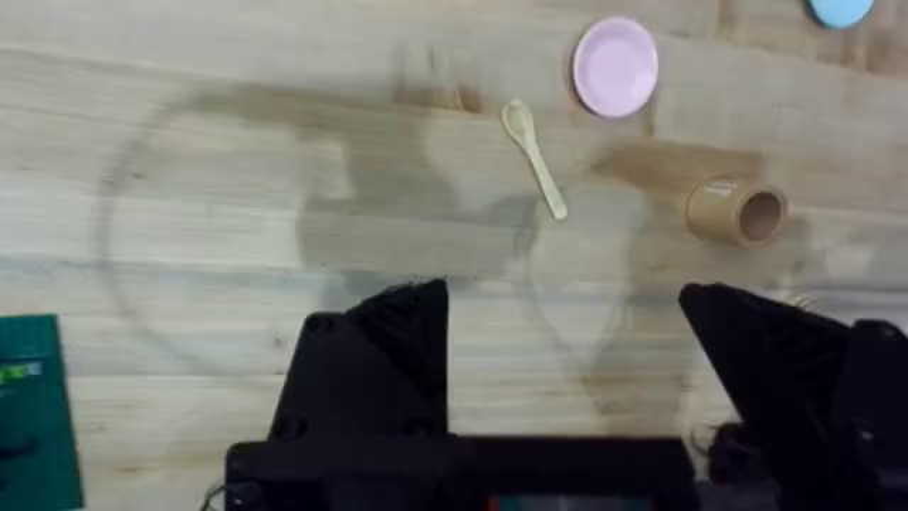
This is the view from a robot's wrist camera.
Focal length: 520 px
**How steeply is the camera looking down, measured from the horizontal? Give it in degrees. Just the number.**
70

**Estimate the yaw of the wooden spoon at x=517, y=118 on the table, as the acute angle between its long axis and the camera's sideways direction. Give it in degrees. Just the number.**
58

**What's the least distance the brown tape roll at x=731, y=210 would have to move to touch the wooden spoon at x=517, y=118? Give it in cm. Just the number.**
11.9

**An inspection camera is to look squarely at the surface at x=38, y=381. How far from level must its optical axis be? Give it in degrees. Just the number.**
87

